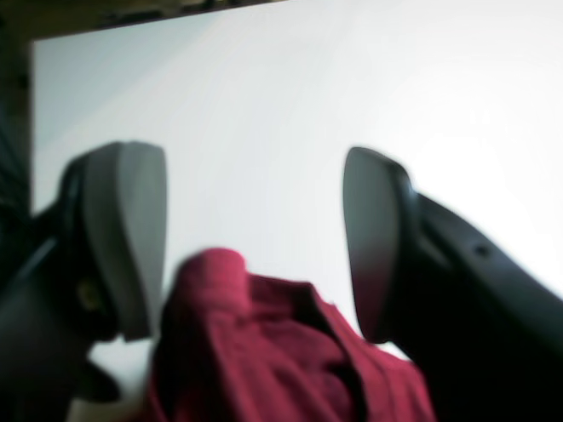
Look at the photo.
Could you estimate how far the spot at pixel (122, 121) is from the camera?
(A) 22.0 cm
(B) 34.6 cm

B

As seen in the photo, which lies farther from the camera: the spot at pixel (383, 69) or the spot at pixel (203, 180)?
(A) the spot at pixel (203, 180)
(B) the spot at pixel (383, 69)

B

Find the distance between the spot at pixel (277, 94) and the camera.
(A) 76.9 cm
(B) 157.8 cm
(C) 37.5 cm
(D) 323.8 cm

C

